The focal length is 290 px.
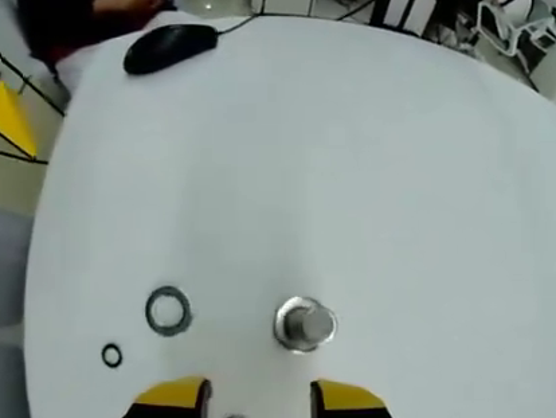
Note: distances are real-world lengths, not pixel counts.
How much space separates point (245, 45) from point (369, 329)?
31.0cm

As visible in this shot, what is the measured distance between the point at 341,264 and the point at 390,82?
0.218 metres

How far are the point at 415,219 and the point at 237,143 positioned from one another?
0.522ft

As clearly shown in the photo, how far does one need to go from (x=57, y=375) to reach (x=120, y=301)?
0.294ft

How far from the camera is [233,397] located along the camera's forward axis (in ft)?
0.511

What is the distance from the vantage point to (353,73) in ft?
0.925

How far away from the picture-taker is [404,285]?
19.5 centimetres

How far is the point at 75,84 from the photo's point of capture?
61.6 centimetres

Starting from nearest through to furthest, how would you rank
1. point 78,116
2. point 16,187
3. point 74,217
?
point 74,217
point 78,116
point 16,187

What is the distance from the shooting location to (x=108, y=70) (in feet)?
0.893

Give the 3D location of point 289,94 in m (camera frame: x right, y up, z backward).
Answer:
(0.013, 0.110, -0.259)

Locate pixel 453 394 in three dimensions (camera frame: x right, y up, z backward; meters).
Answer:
(0.149, -0.138, -0.162)

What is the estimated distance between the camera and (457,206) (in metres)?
0.228

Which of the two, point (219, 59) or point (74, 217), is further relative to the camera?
point (219, 59)

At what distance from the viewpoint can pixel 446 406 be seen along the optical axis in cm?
15.8

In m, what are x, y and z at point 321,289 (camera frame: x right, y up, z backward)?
(0.031, -0.054, -0.189)

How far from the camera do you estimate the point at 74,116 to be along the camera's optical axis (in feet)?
0.796

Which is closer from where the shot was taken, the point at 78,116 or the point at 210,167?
the point at 210,167

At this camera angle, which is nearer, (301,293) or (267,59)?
(301,293)

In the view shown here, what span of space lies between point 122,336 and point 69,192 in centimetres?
13.9

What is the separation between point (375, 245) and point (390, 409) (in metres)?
0.124

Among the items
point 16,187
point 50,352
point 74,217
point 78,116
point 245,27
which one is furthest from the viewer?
point 16,187

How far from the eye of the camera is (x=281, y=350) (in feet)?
0.562
